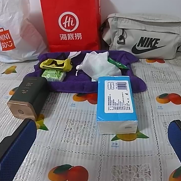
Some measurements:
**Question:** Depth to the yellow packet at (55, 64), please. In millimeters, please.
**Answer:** 537

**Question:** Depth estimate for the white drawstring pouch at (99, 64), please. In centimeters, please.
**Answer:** 49

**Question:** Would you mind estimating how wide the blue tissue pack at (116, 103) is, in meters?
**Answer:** 0.09

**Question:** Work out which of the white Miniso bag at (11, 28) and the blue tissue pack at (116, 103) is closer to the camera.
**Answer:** blue tissue pack

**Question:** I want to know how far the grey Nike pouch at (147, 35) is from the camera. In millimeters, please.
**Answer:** 581

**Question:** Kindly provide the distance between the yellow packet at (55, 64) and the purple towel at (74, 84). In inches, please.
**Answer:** 5

